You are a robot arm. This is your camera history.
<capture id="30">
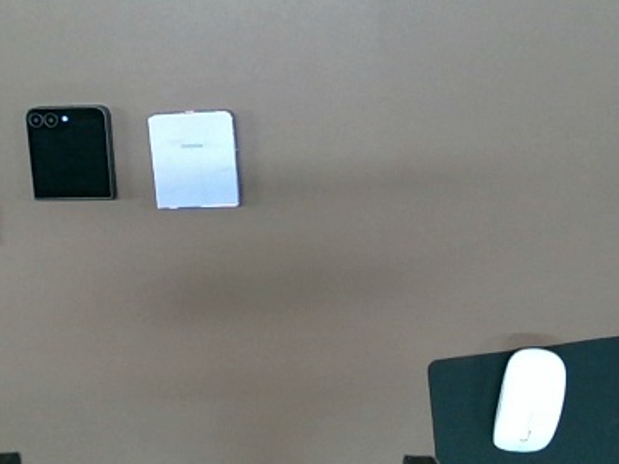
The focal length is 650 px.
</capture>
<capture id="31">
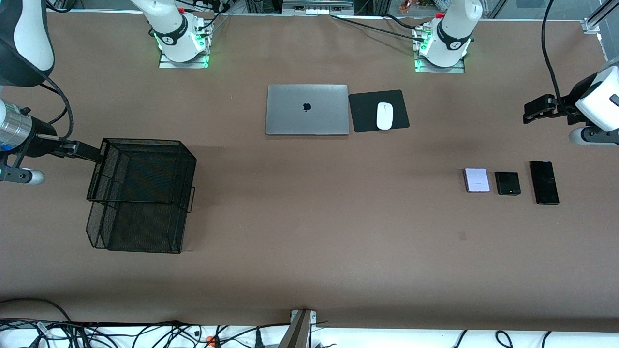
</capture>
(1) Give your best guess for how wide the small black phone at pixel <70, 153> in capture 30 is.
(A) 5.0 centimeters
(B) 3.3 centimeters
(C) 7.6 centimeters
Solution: C
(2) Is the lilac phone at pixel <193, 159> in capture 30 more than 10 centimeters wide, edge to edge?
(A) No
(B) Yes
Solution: A
